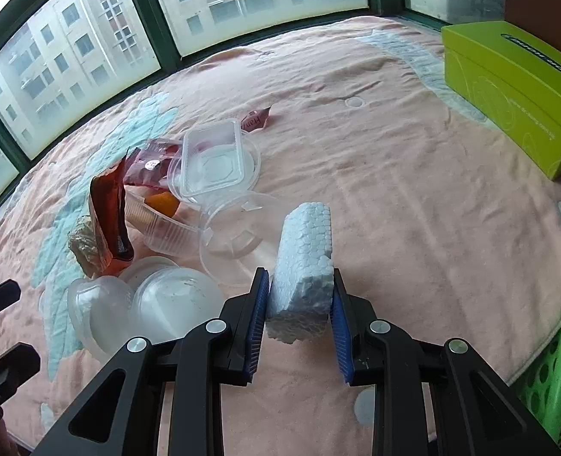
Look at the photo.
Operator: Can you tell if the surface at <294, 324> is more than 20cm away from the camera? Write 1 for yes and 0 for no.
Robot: 0
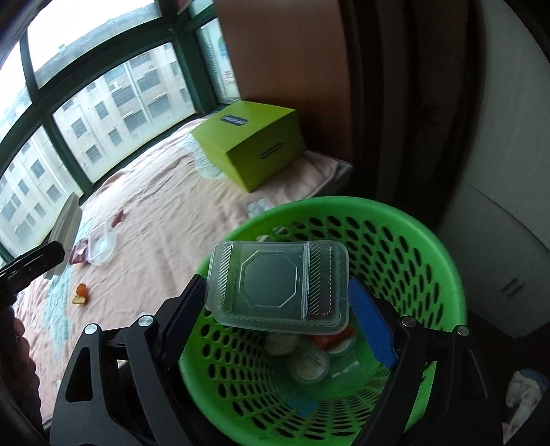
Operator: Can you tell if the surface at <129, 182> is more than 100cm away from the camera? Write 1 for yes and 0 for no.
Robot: 0
